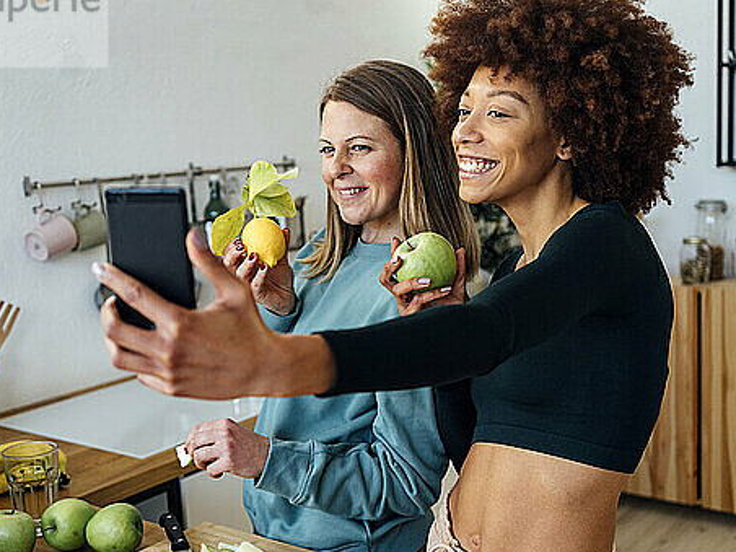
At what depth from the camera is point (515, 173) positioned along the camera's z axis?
1158 mm

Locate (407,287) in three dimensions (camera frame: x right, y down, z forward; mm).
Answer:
(48, 14, 1160)

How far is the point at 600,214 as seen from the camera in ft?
3.53

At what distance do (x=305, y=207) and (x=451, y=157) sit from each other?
5.65 feet

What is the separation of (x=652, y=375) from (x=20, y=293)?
1722 mm

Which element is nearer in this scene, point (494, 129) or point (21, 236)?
point (494, 129)

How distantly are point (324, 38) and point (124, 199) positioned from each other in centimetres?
249

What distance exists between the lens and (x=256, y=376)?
0.65 meters

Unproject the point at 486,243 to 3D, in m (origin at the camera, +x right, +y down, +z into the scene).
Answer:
(0.44, -0.12, 3.57)

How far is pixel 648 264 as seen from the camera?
3.53 feet

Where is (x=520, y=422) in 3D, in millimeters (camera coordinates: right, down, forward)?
(184, 177, 1164)

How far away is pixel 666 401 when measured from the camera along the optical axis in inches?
141

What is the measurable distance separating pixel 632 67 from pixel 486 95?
0.17 m

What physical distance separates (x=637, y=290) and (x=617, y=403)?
139mm

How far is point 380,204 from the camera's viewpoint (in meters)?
1.43

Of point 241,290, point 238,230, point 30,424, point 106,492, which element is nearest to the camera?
point 241,290

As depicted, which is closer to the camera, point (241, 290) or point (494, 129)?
point (241, 290)

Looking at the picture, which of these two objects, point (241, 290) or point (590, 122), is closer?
point (241, 290)

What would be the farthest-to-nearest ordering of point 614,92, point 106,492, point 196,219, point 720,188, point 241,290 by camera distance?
point 720,188
point 196,219
point 106,492
point 614,92
point 241,290

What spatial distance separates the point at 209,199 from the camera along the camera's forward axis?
281cm

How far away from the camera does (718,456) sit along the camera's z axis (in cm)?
348

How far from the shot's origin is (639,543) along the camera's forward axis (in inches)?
135

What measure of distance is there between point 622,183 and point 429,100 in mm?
376
